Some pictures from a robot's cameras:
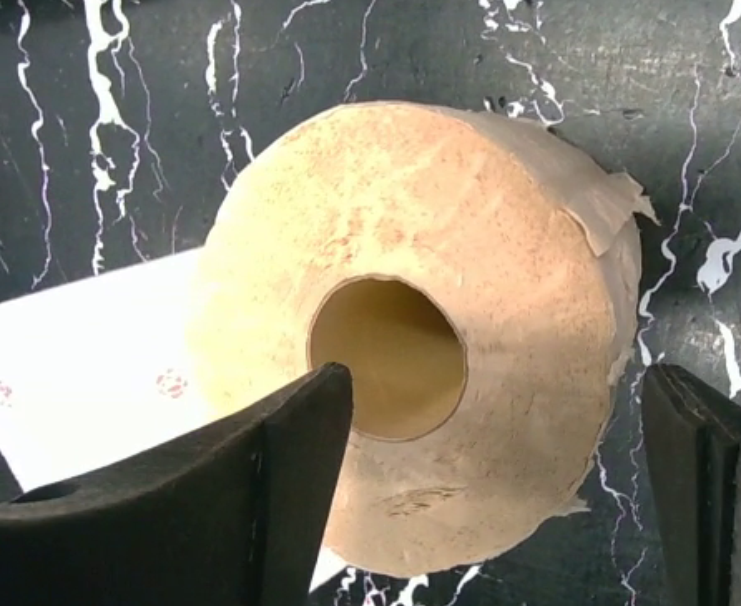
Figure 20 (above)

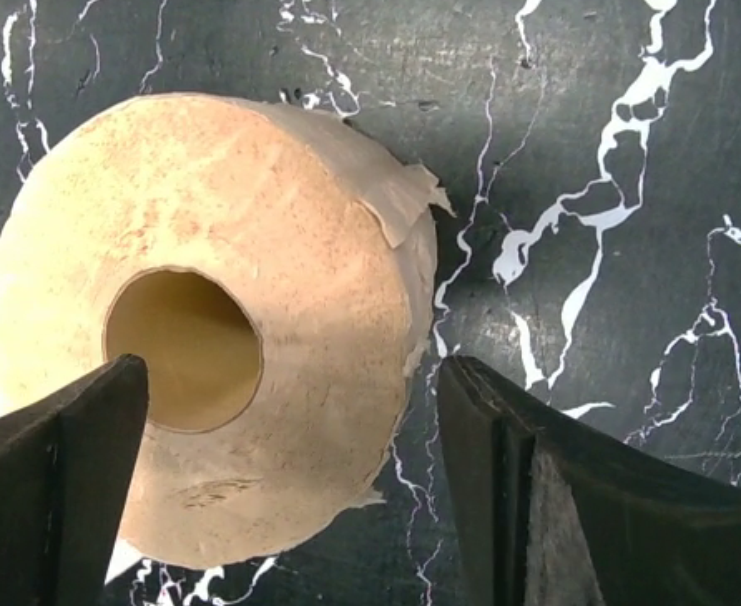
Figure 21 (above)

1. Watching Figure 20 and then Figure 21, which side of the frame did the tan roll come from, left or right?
Right
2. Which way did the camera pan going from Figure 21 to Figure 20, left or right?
Left
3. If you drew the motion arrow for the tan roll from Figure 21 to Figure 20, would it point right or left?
Right
